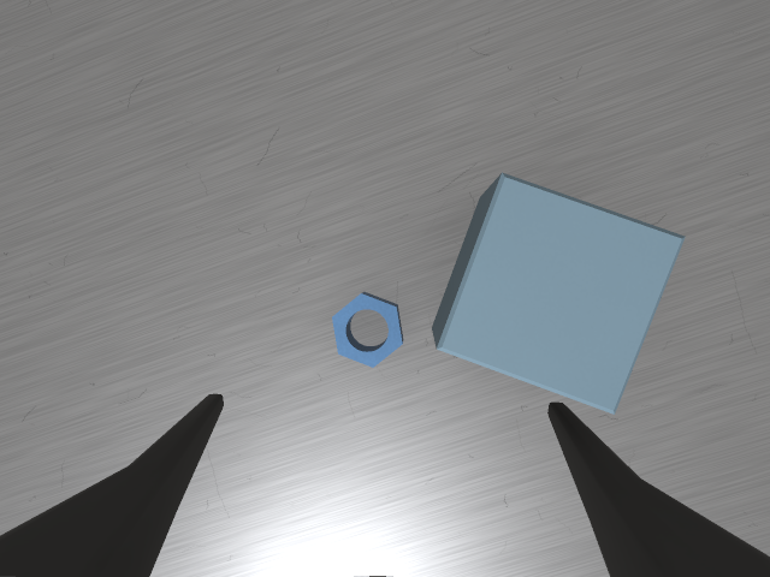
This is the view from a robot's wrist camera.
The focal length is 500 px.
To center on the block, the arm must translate right.
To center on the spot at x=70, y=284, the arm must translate left.
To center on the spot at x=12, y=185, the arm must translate left.
